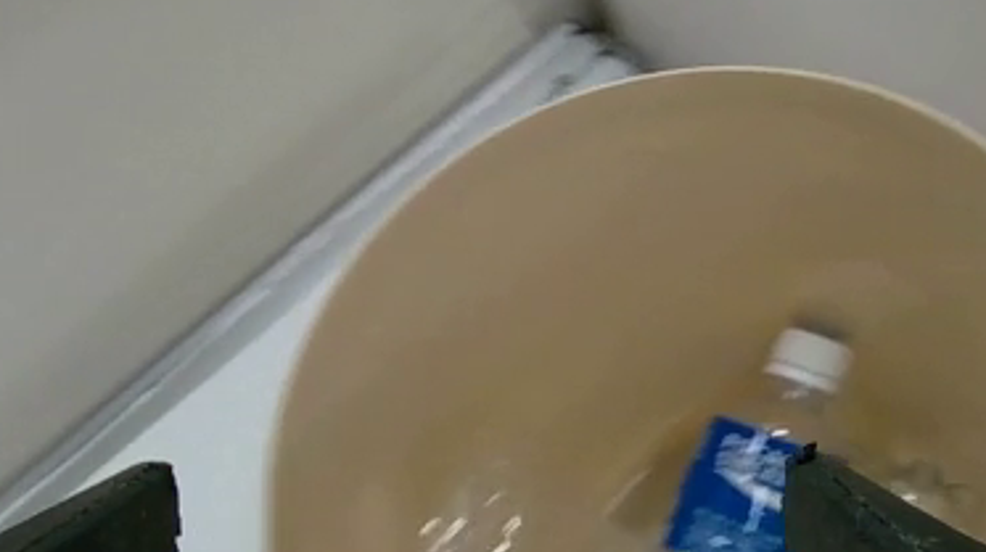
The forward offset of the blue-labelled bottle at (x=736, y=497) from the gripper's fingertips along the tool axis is 13.3 centimeters.
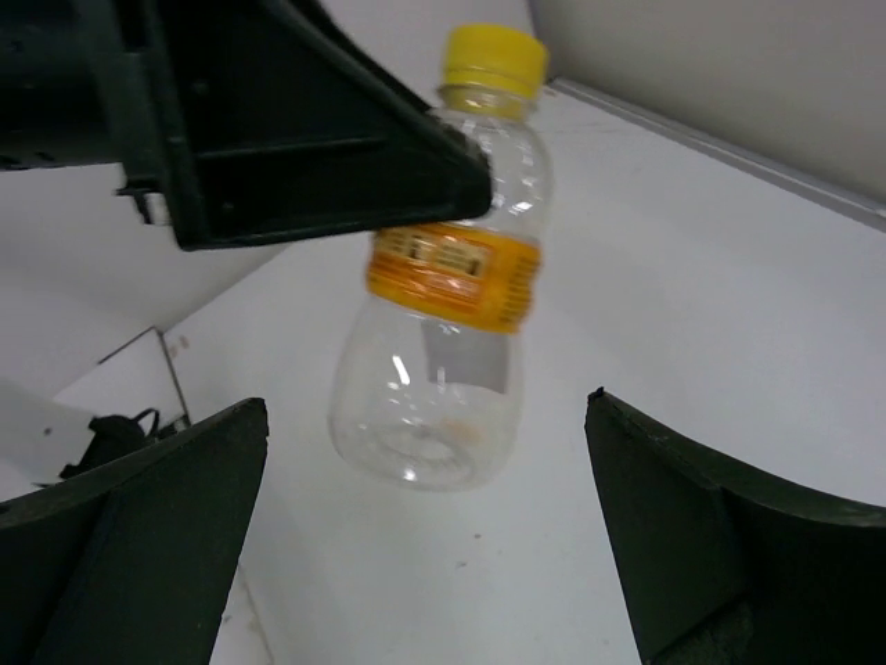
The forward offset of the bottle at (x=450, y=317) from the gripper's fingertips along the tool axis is 3.3 centimeters.
